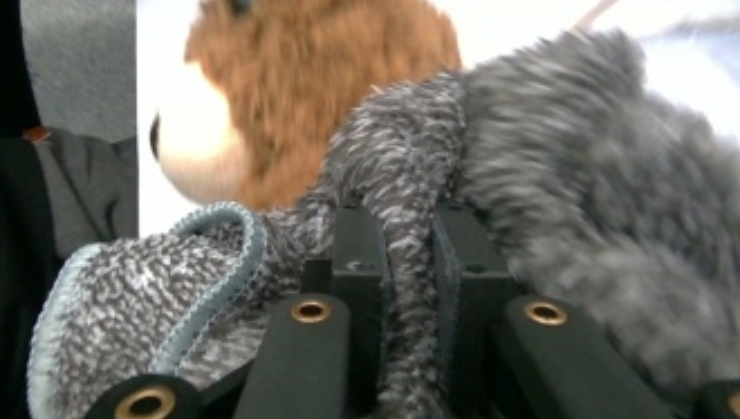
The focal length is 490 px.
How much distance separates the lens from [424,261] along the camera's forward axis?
9.1 centimetres

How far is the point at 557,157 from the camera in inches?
3.85

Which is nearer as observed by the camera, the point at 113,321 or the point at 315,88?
the point at 113,321

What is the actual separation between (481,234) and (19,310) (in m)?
0.296

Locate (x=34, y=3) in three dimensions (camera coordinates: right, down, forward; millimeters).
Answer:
(-975, -600, 1351)

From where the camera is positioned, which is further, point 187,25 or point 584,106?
point 187,25

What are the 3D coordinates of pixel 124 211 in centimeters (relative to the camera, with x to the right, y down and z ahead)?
(-18.9, 0.2, 36.6)

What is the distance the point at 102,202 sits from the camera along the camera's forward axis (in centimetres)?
36.2

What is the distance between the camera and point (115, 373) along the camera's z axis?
3.18 inches

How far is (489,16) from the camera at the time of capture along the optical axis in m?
0.365

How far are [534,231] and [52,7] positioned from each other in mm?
1677

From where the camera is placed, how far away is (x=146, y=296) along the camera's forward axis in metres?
0.087

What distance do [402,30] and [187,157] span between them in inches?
3.24

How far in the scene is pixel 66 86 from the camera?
1.185 metres

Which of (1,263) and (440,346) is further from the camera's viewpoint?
(1,263)

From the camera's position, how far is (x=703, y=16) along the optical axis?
38.7cm

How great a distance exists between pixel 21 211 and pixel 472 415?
0.351 metres

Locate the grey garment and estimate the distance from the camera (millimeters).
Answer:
[402, 231], 92 millimeters
